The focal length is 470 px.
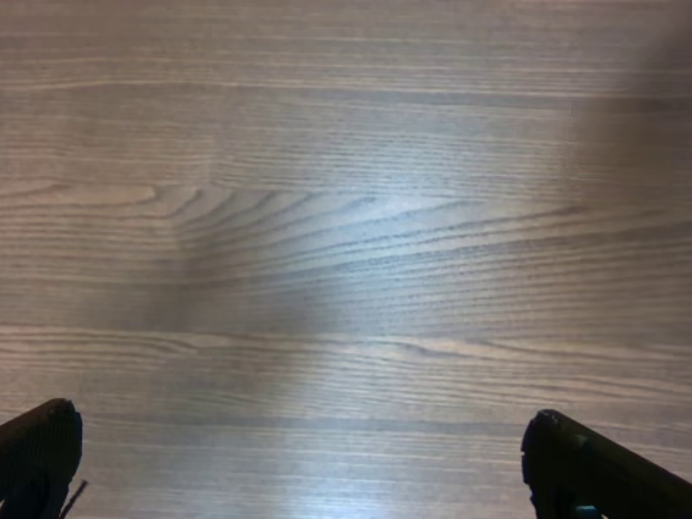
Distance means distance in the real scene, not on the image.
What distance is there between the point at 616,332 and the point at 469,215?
16.7cm

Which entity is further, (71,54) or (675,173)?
(675,173)

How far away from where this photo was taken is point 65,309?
377mm

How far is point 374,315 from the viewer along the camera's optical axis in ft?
1.335

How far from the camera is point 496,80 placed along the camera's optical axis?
1.373 feet

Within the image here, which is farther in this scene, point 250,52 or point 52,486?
point 250,52

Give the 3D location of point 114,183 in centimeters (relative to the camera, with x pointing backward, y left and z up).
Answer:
(-38.2, 19.7, 6.4)

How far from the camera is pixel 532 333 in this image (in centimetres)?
42.3

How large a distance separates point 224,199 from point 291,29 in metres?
0.157

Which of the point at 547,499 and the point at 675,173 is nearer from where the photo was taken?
the point at 547,499

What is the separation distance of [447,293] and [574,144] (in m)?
0.172

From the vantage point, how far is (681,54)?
0.437 meters

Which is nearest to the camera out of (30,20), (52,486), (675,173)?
(52,486)

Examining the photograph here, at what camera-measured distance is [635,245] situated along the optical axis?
433mm

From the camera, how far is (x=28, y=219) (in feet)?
1.225

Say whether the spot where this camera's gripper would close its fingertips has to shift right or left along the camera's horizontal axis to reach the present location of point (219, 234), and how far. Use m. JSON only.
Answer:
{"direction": "left", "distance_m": 0.099}

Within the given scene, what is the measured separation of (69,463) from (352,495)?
36.1cm

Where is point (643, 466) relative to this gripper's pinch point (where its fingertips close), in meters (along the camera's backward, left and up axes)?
(0.023, -0.053, 0.004)

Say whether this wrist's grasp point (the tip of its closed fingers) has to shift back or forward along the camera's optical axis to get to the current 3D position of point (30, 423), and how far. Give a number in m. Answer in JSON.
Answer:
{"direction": "back", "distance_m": 0.020}

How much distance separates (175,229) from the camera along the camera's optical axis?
388 mm

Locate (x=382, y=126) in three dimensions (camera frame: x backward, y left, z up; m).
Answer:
(-0.407, -0.031, 0.115)

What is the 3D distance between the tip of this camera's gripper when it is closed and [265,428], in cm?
32.7

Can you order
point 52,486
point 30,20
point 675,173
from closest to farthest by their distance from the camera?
point 52,486
point 30,20
point 675,173

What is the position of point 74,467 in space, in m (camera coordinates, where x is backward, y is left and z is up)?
(-0.091, 0.056, -0.043)

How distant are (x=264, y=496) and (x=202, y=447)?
6.8 centimetres

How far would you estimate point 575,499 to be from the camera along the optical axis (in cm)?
8.4

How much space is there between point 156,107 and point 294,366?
25.1 centimetres
